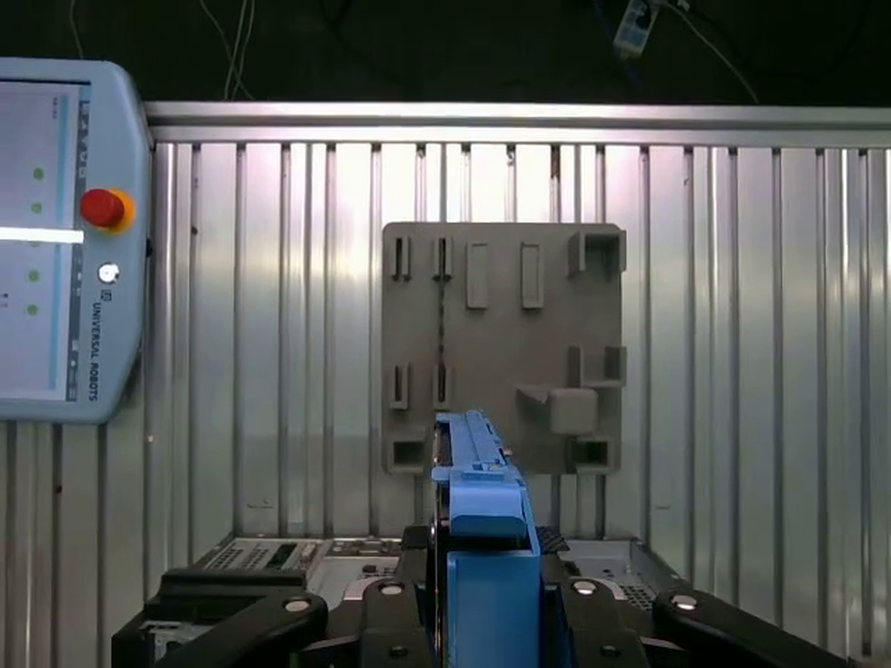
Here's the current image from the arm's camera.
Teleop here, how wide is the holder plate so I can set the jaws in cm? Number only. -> 20.3
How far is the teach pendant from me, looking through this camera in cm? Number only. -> 45.0
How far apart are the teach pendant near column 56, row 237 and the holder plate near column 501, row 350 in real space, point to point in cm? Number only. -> 38.2
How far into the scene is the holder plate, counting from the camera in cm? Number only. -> 47.8
